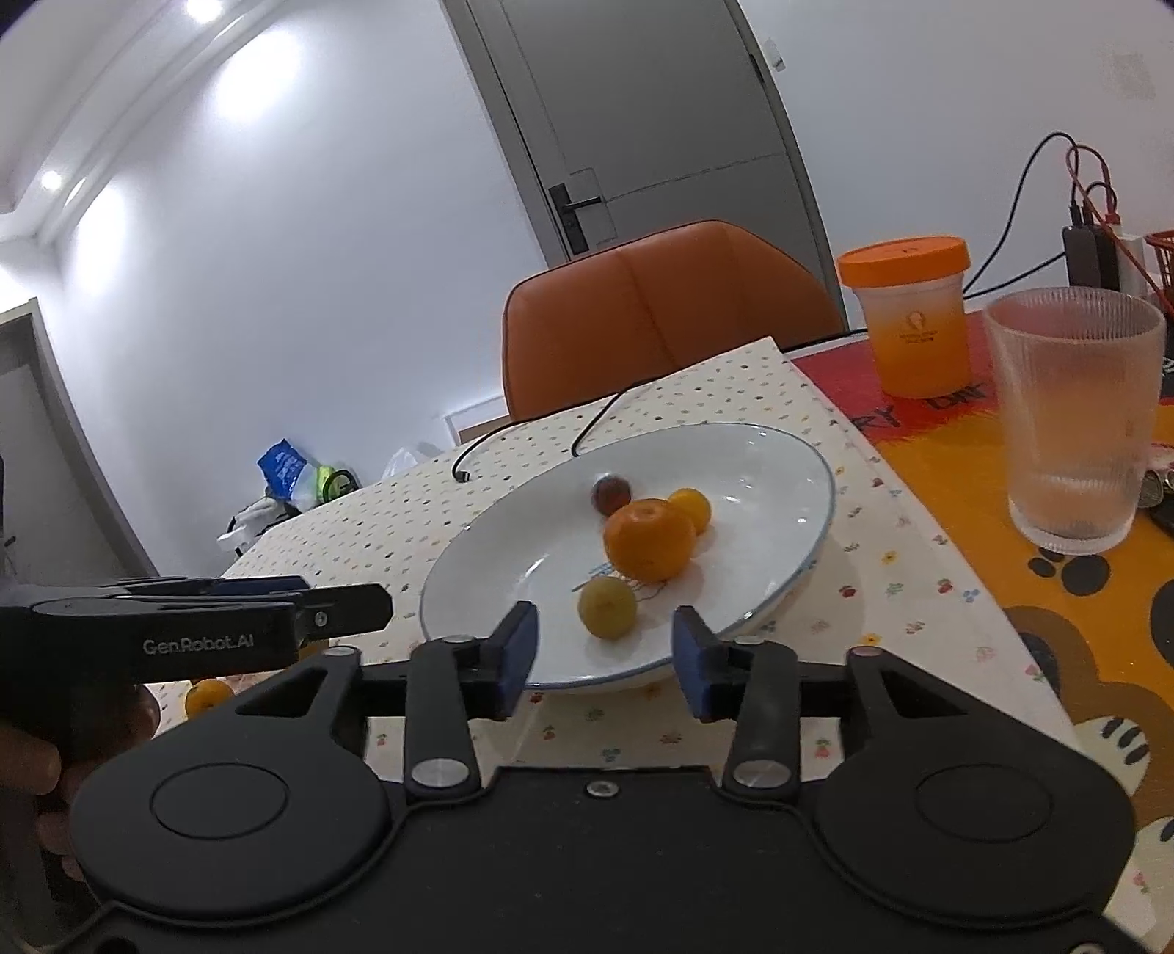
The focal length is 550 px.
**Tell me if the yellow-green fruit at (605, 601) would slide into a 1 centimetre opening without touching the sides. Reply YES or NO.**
NO

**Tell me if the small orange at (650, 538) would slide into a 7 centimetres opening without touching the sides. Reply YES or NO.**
YES

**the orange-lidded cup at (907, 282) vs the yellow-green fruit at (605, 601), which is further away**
orange-lidded cup

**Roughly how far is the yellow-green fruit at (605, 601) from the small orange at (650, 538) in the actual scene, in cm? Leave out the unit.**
3.8

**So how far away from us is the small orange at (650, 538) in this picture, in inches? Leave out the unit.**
9.8

